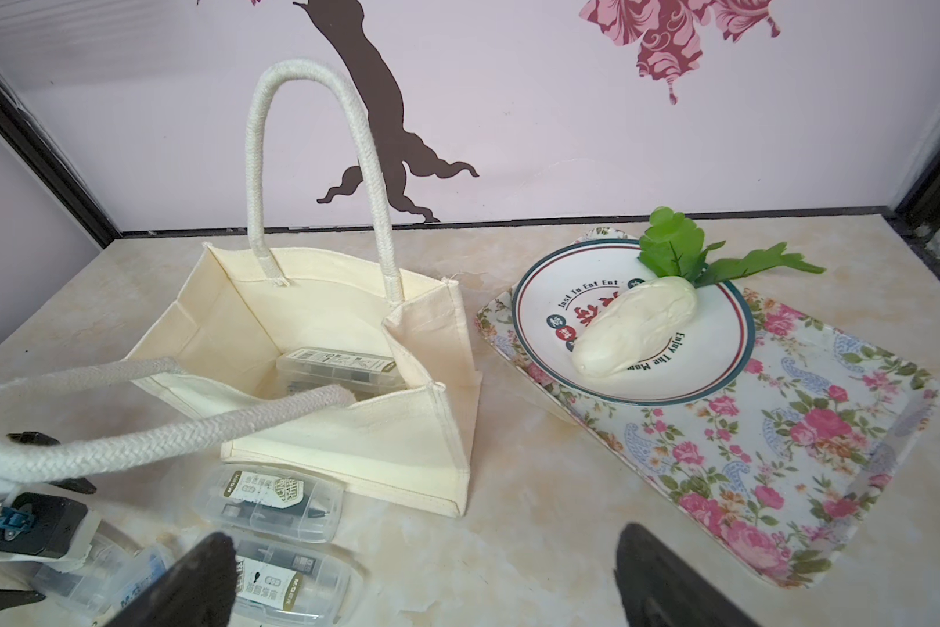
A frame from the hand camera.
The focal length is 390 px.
- Splitting the image down the middle, would the right piece hold more or less of the bag seen at (263,303) than the left piece?
= less
- Sweeping your eyes across from the right edge, would the floral tray seen at (774,458) be seen after or before the midpoint?
= before
